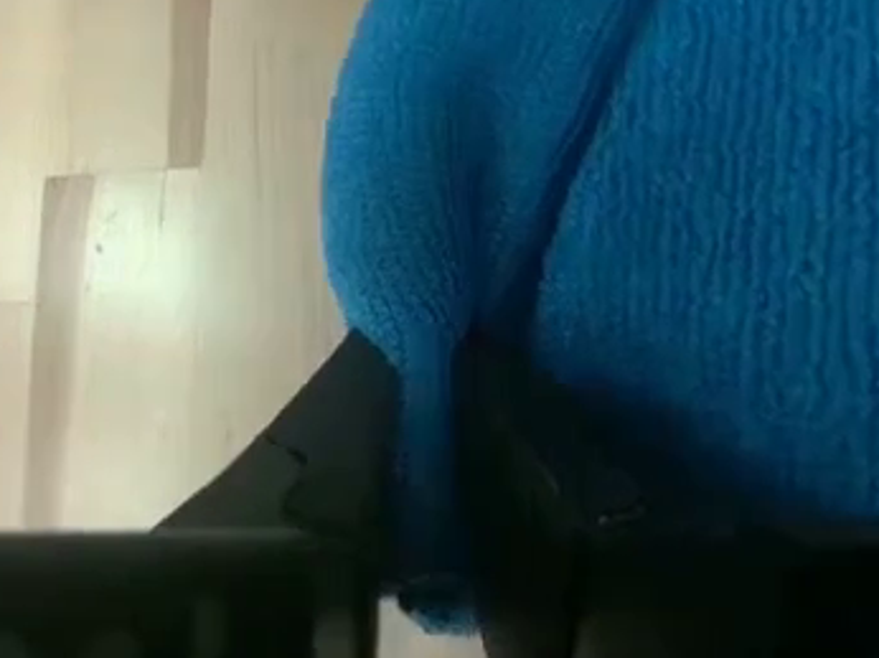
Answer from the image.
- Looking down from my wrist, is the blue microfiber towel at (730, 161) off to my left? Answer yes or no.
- no
